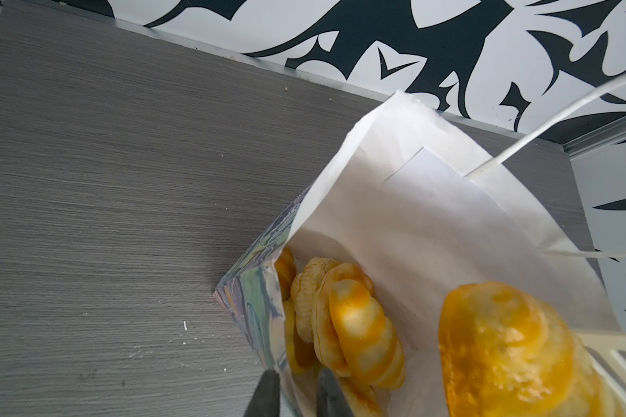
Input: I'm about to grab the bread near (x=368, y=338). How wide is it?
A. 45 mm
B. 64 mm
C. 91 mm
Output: A
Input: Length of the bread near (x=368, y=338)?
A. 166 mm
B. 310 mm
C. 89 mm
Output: C
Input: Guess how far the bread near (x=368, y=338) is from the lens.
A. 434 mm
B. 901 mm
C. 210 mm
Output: C
